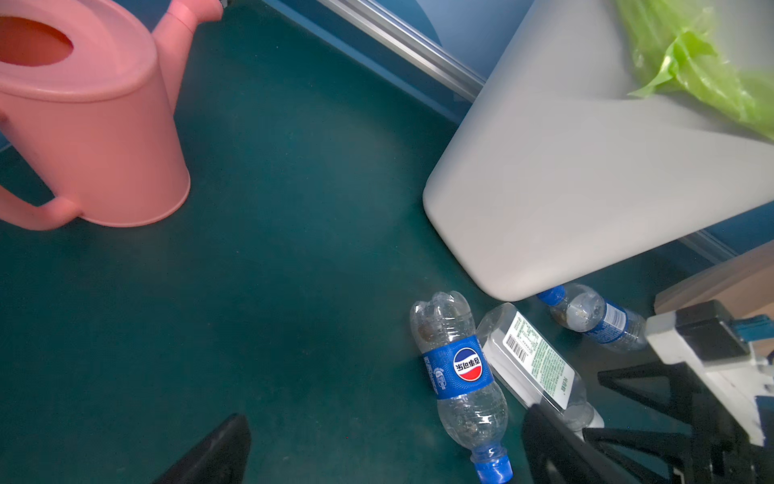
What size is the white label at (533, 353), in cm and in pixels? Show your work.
Physical size: about 9.8 cm
Edge pixels: (509, 327), (569, 392)
Size in pixels = sqrt((569 - 509)^2 + (392 - 327)^2) = 88 px
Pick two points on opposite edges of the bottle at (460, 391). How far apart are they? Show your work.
Physical size: about 5.4 cm
Edge pixels: (437, 400), (493, 379)
Size in pixels = sqrt((493 - 437)^2 + (400 - 379)^2) = 60 px
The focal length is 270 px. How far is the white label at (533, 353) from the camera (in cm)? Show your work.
Distance = focal length * physical size / size in pixels = 270 * 9.8 / 88 = 30.1 cm
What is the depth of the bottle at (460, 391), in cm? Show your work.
Distance = focal length * physical size / size in pixels = 270 * 5.4 / 60 = 24.3 cm
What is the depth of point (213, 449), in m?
0.075
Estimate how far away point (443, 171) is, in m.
0.327
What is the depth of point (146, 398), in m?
0.189
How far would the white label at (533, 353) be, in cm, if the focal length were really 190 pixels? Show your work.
Distance = focal length * physical size / size in pixels = 190 * 9.8 / 88 = 21.2 cm
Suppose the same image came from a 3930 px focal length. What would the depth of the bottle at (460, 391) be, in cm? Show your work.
Distance = focal length * physical size / size in pixels = 3930 * 5.4 / 60 = 353.7 cm
